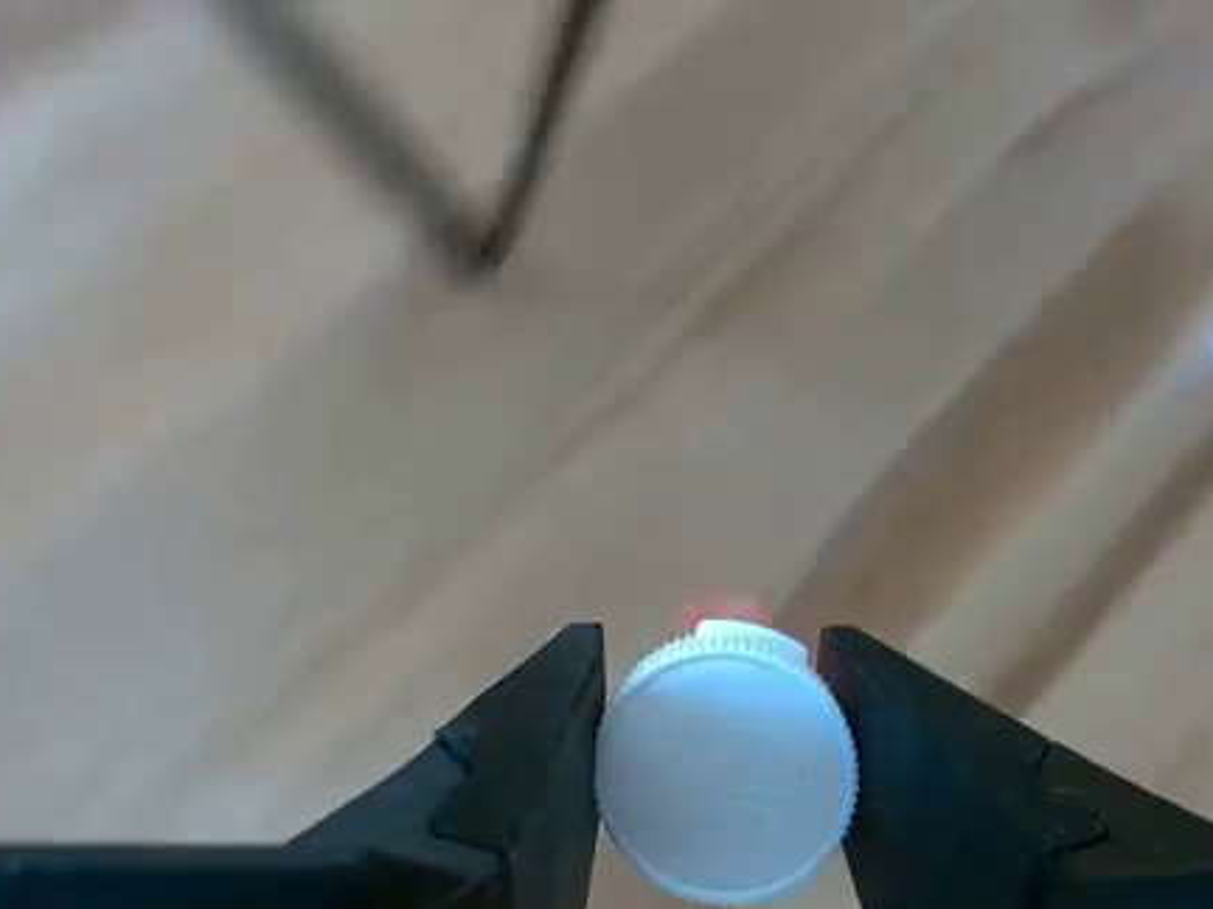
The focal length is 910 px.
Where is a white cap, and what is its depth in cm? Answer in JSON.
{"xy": [728, 747], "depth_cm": 9.1}
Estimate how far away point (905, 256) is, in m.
0.277
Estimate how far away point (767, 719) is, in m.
0.091
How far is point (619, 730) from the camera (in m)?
0.091
